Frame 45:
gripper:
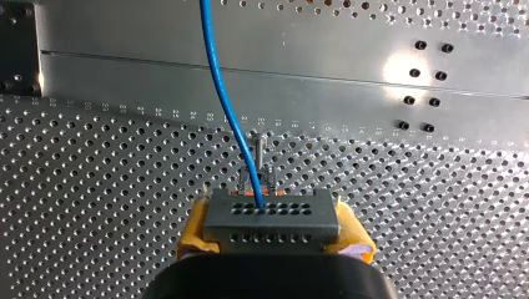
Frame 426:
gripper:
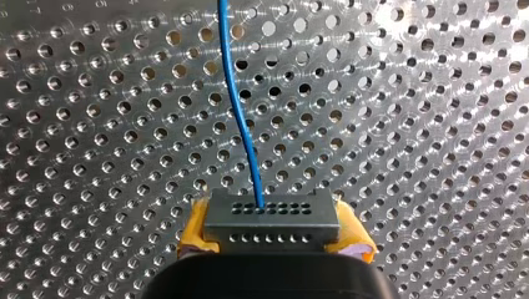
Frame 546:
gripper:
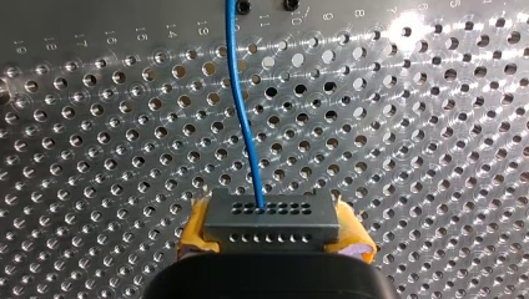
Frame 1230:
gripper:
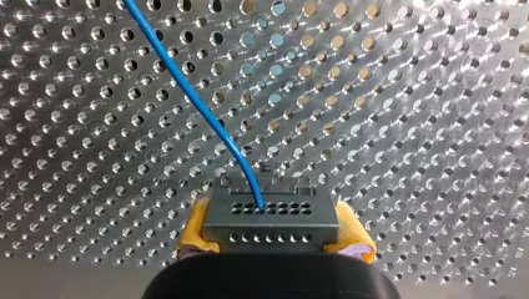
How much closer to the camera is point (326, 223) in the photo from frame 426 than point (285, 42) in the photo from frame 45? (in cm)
30.2 centimeters
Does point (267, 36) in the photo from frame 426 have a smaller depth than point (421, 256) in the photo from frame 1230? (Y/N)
Y
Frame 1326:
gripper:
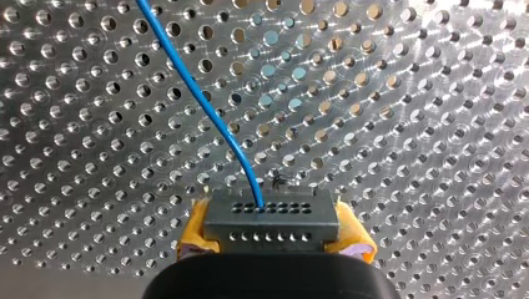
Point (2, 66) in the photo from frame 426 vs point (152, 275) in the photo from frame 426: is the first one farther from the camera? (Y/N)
N
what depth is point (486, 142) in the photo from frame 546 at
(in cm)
27.0 centimeters
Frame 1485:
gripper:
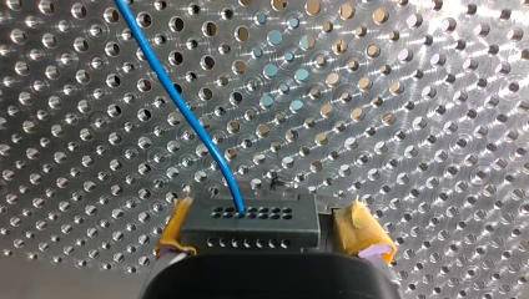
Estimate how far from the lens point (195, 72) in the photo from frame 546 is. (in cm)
25.1 centimeters
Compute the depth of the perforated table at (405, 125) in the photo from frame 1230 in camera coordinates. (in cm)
26.9 centimeters
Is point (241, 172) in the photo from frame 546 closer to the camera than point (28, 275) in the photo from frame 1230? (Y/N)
Y
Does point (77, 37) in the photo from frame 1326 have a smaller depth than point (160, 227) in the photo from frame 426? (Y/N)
Y
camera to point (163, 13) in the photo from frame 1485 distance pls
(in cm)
22.8 centimeters
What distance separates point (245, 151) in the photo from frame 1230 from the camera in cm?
28.5 centimeters
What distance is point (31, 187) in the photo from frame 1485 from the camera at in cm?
27.9 centimeters
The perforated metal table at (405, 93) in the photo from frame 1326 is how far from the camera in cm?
24.4 centimeters
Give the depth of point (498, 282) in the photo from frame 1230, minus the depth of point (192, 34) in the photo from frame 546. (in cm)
7.9 centimeters
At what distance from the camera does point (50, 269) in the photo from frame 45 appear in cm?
50.0 centimeters
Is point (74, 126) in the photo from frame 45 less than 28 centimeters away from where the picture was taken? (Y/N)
N
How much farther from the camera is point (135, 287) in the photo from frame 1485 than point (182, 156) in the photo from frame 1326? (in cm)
4.5 centimeters
